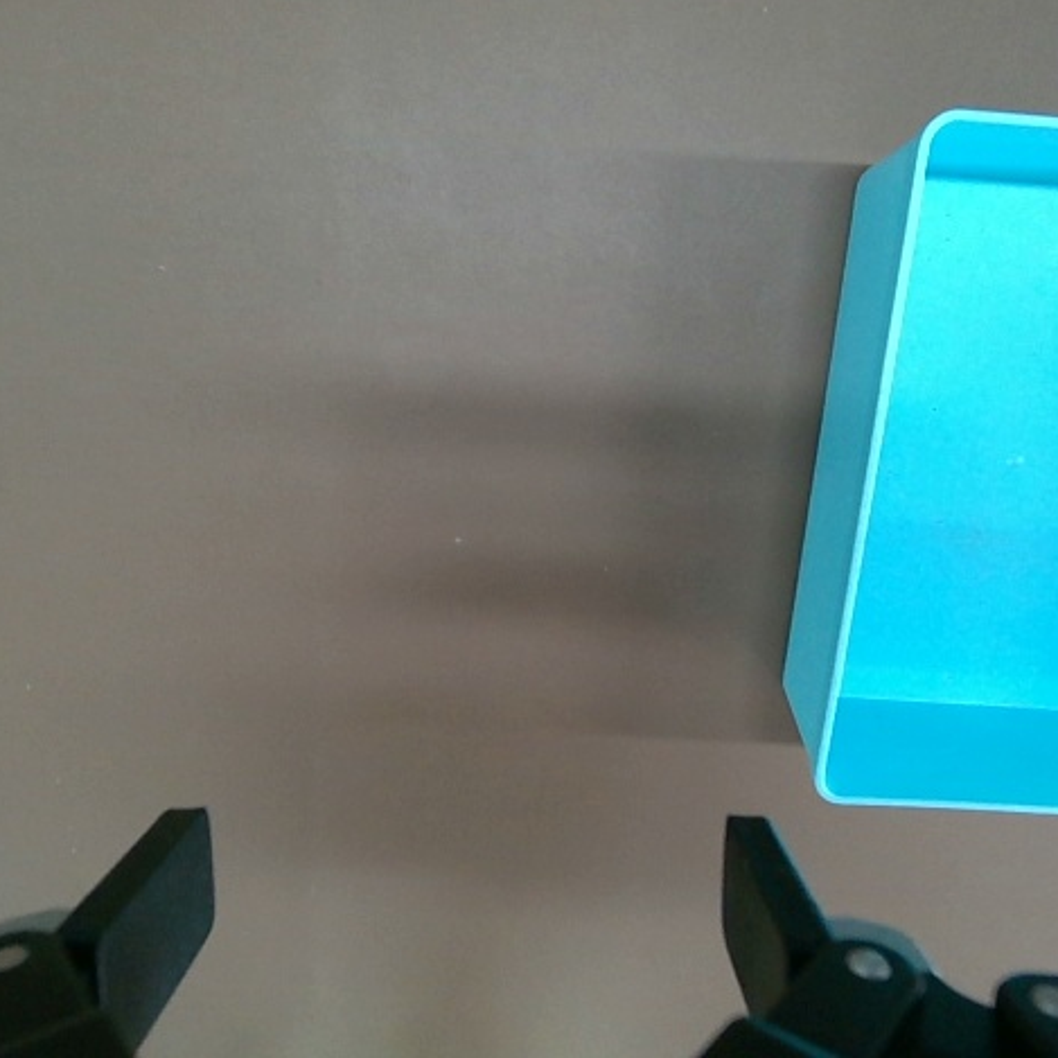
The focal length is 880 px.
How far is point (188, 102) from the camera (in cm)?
44.6
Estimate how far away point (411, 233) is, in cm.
46.2
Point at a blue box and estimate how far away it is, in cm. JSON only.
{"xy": [1020, 635], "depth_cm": 51.7}
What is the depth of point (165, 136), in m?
0.451
